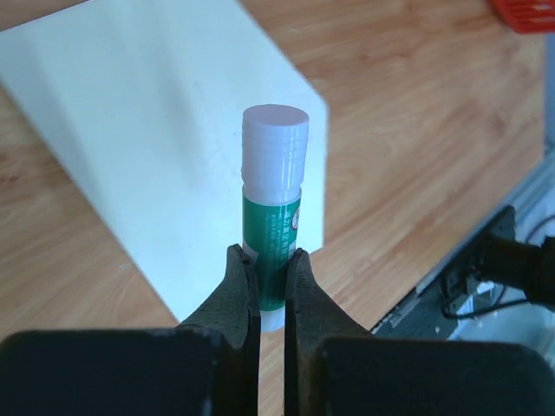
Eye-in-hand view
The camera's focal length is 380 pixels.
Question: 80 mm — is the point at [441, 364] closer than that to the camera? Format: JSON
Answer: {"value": true}

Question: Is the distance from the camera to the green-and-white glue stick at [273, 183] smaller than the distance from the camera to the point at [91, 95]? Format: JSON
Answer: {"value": true}

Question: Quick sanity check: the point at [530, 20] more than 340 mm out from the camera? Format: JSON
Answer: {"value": true}

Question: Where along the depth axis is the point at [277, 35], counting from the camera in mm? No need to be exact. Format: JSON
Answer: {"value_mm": 267}

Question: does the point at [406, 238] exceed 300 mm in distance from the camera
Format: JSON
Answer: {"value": true}

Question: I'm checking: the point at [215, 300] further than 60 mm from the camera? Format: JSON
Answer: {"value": true}

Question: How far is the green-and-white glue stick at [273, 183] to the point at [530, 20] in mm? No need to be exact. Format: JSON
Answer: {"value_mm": 490}

